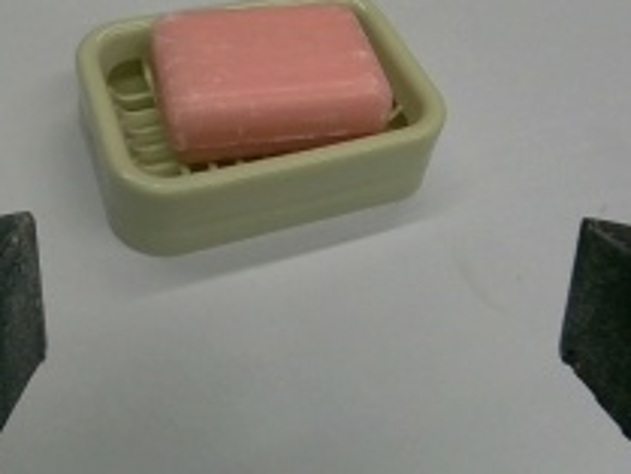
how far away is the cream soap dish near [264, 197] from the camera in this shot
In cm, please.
Approximately 21.5 cm

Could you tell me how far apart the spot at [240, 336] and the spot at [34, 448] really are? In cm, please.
Approximately 6.9 cm

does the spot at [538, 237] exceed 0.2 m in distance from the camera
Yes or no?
Yes

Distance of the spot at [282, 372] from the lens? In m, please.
Approximately 0.206 m

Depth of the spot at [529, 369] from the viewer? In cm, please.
Approximately 22.3 cm

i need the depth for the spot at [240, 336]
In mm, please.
Approximately 209 mm

